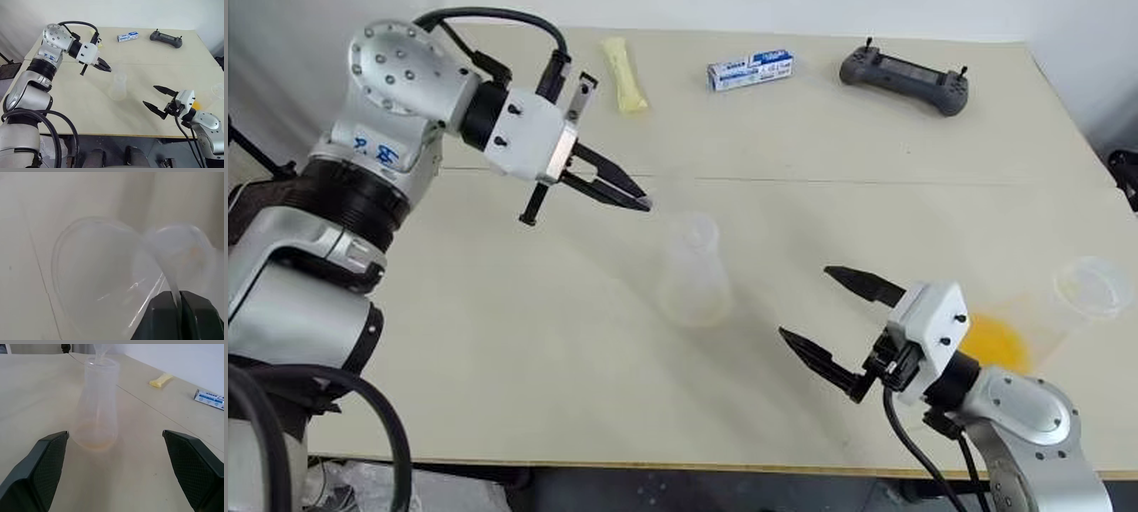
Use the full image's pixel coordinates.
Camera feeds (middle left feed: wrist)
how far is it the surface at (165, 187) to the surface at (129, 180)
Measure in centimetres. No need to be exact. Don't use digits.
Seven centimetres.
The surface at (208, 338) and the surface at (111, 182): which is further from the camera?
The surface at (111, 182).
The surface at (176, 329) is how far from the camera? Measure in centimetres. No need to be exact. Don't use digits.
Seven centimetres.
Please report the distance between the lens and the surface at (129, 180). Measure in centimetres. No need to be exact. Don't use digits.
Forty centimetres.
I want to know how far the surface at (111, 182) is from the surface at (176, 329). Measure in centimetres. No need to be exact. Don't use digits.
Thirty-nine centimetres.
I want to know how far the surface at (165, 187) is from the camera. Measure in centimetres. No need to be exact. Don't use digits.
Thirty-five centimetres.
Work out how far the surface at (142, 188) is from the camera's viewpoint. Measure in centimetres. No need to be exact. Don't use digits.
Thirty-eight centimetres.
